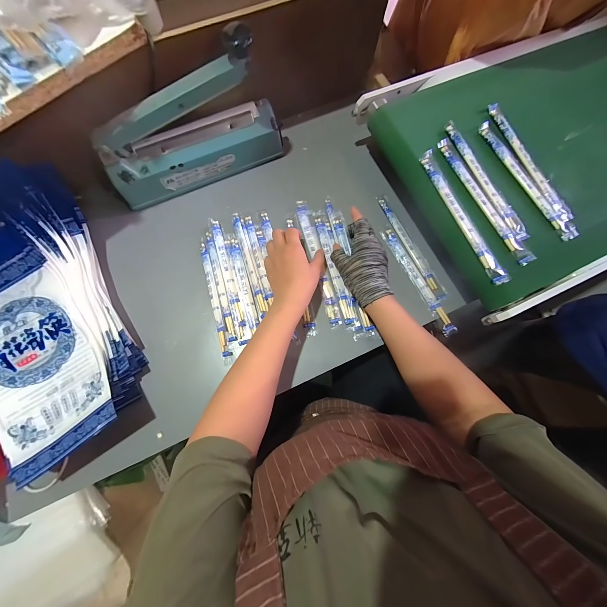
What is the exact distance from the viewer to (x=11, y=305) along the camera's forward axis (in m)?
0.38

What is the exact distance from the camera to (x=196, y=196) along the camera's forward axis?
20.61 inches

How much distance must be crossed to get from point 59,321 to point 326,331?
39.9cm

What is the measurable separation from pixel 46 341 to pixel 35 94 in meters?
0.31

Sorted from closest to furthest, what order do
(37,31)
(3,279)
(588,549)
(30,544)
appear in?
(588,549), (37,31), (3,279), (30,544)

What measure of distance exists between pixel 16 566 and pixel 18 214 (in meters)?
0.75

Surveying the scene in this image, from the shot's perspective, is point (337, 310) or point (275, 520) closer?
point (275, 520)

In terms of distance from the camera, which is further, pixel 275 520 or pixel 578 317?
pixel 578 317

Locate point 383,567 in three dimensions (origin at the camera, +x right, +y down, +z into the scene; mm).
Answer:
(52, 171, 168)

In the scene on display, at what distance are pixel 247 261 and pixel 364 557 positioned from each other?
15.48 inches

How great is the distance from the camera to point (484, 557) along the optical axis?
0.17m

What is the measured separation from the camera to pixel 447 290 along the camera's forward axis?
438mm

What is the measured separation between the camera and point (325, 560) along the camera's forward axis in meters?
0.17

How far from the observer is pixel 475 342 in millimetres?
742

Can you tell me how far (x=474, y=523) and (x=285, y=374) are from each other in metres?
0.28

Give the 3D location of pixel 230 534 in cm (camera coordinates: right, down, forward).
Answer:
(-5.8, 18.5, 20.7)

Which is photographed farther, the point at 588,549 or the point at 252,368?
the point at 252,368

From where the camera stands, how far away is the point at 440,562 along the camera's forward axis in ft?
0.56

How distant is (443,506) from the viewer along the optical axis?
20.1cm

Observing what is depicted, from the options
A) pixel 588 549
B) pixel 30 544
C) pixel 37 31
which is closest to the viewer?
pixel 588 549

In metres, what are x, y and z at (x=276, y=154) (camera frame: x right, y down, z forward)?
(-0.053, -0.291, 0.504)

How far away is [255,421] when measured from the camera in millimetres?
307

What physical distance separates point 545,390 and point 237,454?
85.6cm
